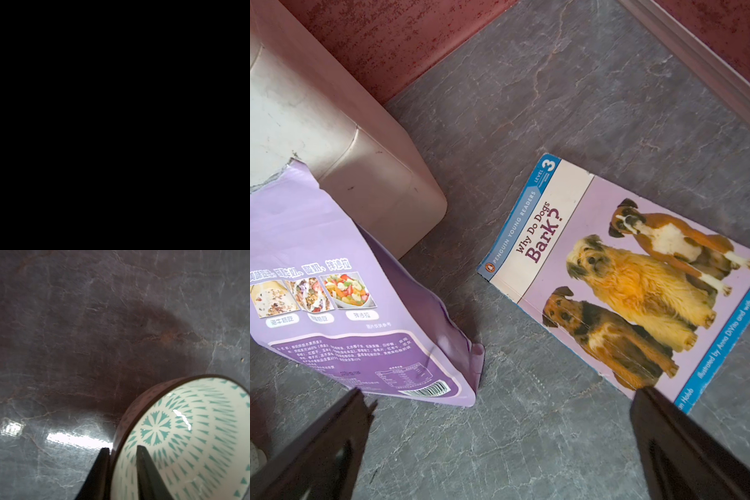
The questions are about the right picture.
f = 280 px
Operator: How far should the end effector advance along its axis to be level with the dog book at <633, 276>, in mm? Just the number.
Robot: 160
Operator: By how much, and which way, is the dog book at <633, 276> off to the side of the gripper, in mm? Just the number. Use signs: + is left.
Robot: -125
